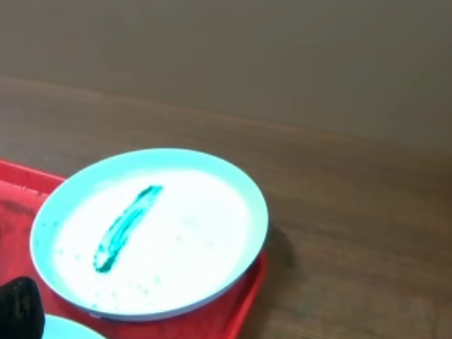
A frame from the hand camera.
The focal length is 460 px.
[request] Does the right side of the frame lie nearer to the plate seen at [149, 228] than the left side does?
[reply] no
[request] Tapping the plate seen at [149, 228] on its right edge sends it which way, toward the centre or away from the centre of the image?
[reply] away from the centre
